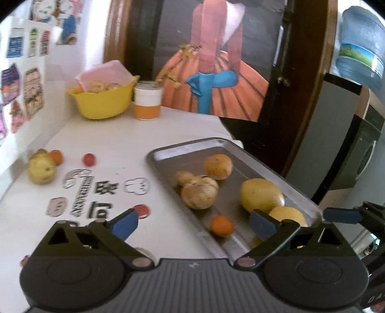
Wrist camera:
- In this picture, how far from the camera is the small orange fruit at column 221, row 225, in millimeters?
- 202 millimeters
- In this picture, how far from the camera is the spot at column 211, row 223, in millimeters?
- 209 millimeters
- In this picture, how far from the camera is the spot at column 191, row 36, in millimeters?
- 652 millimeters
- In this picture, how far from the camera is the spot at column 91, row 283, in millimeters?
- 42 millimeters
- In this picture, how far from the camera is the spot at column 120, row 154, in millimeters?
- 333 millimeters
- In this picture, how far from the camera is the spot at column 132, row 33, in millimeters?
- 553 millimeters
